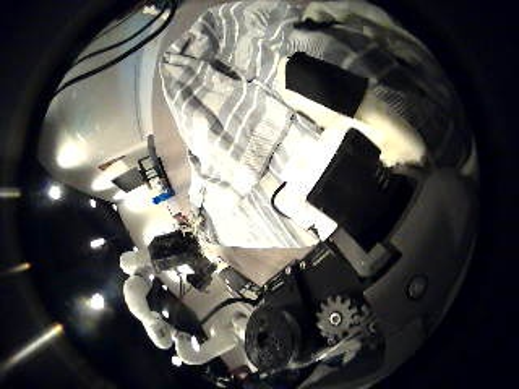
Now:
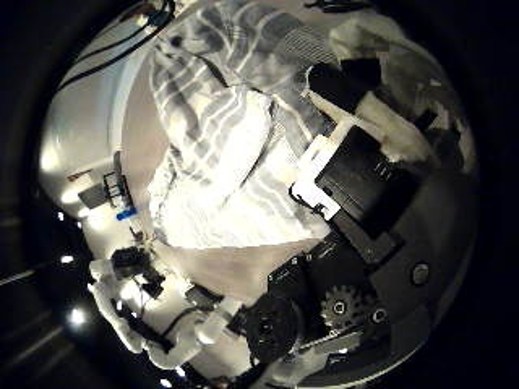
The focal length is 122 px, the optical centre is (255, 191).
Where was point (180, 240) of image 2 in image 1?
[235, 237]
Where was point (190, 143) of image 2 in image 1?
moved
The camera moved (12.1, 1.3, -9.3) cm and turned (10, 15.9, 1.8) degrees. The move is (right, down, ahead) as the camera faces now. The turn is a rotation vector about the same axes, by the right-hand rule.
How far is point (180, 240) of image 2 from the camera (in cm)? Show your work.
Same point in image 1: (235, 237)
Lens distortion: too large to triangulate
Depth ≈ 36.2 cm
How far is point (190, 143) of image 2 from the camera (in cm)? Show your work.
Same point in image 1: it moved, so can't triangulate
Depth ≈ 18.3 cm
